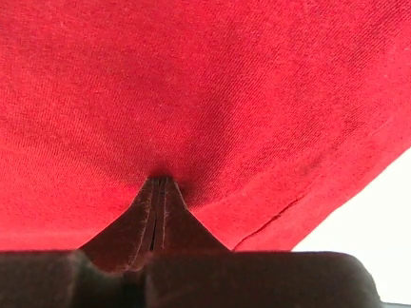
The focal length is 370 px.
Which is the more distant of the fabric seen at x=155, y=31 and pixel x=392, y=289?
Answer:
pixel x=392, y=289
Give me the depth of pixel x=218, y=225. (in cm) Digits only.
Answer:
17.2
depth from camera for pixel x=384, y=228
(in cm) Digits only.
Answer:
19.7
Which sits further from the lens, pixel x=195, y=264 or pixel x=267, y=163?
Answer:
pixel x=267, y=163
